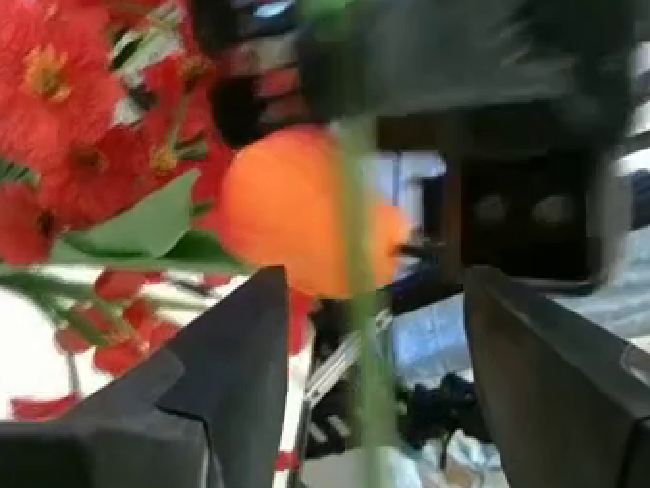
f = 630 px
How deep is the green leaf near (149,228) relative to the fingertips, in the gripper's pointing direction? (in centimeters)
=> 7.1 cm
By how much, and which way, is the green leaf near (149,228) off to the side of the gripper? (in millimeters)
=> Left: 60 mm
